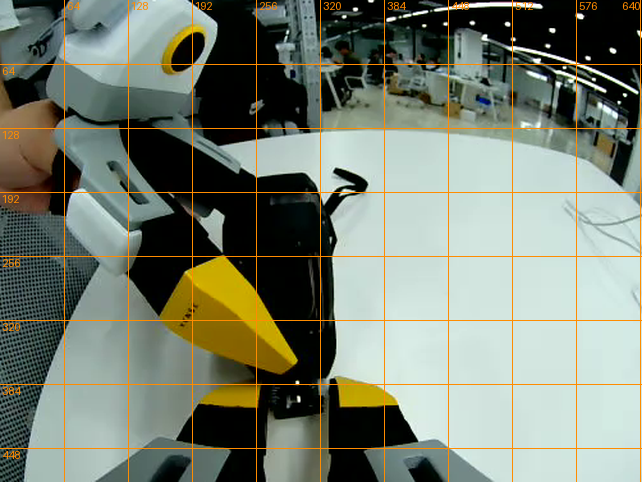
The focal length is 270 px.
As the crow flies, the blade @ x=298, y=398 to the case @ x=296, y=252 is 7 centimetres.
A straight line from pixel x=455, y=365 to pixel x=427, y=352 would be 2 centimetres long.
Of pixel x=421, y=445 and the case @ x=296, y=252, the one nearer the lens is pixel x=421, y=445.
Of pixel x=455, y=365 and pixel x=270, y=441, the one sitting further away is pixel x=455, y=365.
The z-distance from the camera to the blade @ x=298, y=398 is 12 centimetres.
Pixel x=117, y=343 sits 15 centimetres from the camera.
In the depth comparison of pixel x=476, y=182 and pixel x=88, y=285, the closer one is pixel x=88, y=285.
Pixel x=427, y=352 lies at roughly 14 centimetres from the camera.
